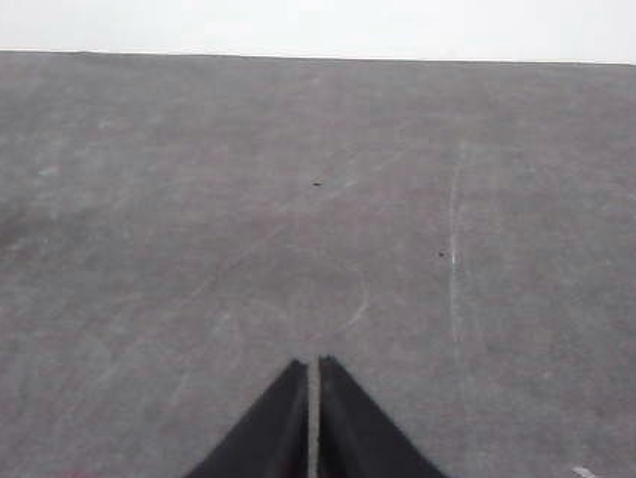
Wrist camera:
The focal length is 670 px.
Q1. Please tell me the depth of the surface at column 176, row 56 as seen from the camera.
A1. Its depth is about 69.7 cm.

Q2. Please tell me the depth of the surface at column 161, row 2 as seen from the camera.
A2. Its depth is about 67.1 cm.

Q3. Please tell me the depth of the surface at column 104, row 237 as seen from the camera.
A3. Its depth is about 39.3 cm.

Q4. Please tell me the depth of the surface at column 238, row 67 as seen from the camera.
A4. Its depth is about 67.4 cm.

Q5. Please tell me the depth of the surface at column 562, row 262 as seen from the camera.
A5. Its depth is about 38.7 cm.

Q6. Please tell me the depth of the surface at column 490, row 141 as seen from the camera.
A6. Its depth is about 53.2 cm.

